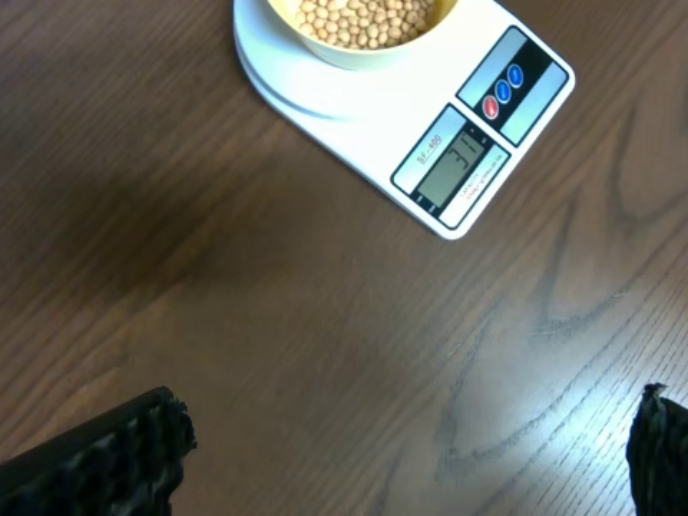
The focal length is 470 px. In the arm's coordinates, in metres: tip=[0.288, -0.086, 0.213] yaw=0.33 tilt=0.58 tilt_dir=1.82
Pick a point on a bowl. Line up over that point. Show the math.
Bowl: at (347, 58)
Going straight down, the gripper lands at: (394, 349)
Offset right in the picture ≈ -0.030 m
Offset up in the picture ≈ 0.166 m
Picture right, in the arm's axes = (cos(yaw), sin(yaw)) = (cos(0.33), sin(0.33)) = (0.946, 0.324)
Picture up, in the arm's axes = (-sin(yaw), cos(yaw)) = (-0.324, 0.946)
Move = offset right × picture right + offset up × picture up = -0.030 × (0.946, 0.324) + 0.166 × (-0.324, 0.946) = (-0.082, 0.147) m
Target = tip + move = (0.288, -0.086) + (-0.082, 0.147) = (0.206, 0.061) m
Length of the move = √((-0.082)² + 0.147²) = 0.168 m
Already lined up (within 0.02 m)? 0.168 ≥ 0.02, so no
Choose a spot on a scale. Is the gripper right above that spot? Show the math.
Scale: at (433, 122)
Going straight down, the gripper lands at: (394, 349)
Offset right in the picture ≈ 0.023 m
Offset up in the picture ≈ 0.150 m
Picture right, in the arm's axes = (cos(yaw), sin(yaw)) = (cos(0.33), sin(0.33)) = (0.946, 0.324)
Picture up, in the arm's axes = (-sin(yaw), cos(yaw)) = (-0.324, 0.946)
Move = offset right × picture right + offset up × picture up = 0.023 × (0.946, 0.324) + 0.150 × (-0.324, 0.946) = (-0.027, 0.149) m
Target = tip + move = (0.288, -0.086) + (-0.027, 0.149) = (0.261, 0.063) m
Length of the move = √((-0.027)² + 0.149²) = 0.151 m
Lined up (within 0.02 m)? 0.151 ≥ 0.02, so no
